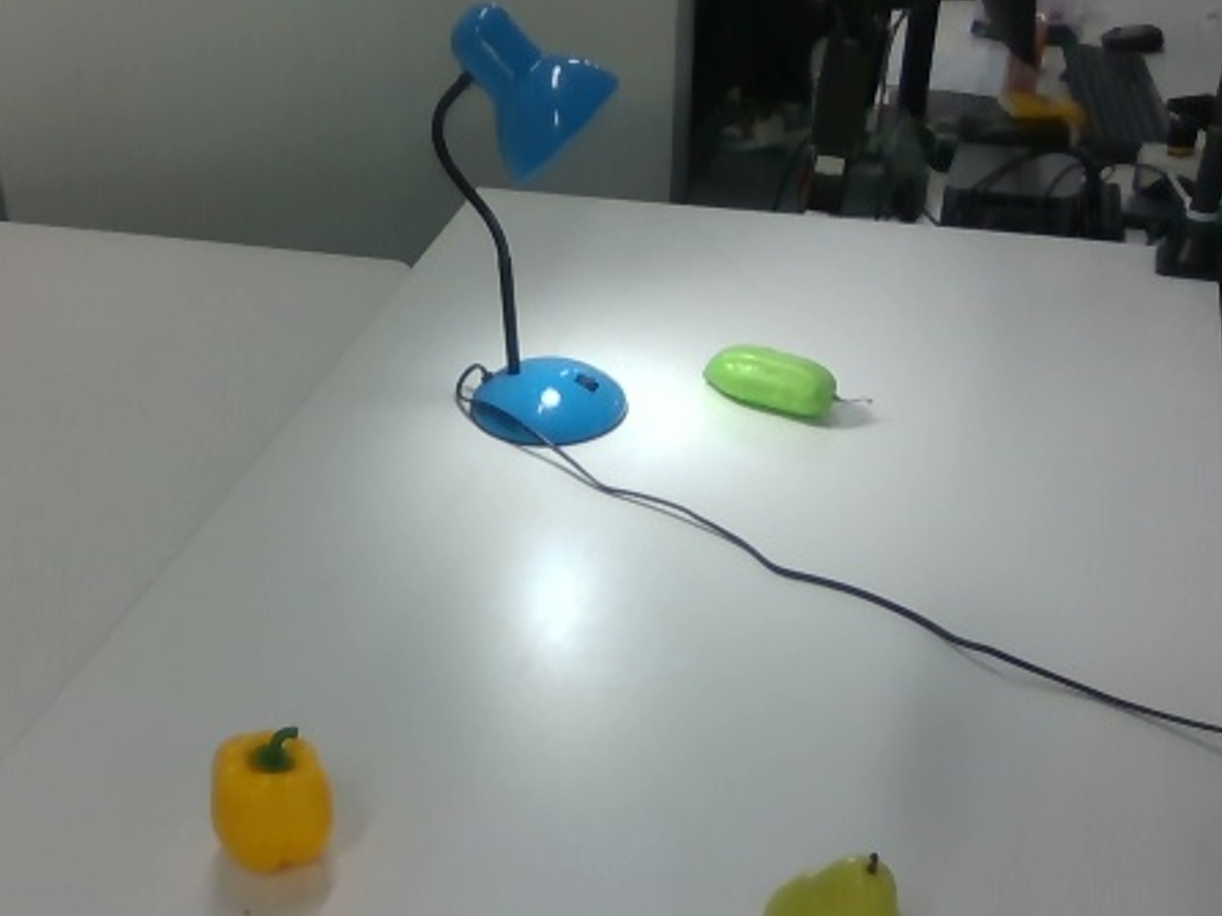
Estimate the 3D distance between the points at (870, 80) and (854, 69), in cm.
4.2
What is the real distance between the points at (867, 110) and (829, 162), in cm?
3.6
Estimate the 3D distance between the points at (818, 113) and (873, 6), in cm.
6.6
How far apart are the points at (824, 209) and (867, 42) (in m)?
0.098
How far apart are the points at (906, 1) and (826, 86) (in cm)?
6.8
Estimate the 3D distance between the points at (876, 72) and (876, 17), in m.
0.034
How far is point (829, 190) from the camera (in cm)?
99.8
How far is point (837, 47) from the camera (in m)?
0.944
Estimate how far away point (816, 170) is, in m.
1.001
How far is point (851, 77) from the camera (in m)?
0.949
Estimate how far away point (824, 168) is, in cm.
99.1
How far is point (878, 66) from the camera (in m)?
0.981
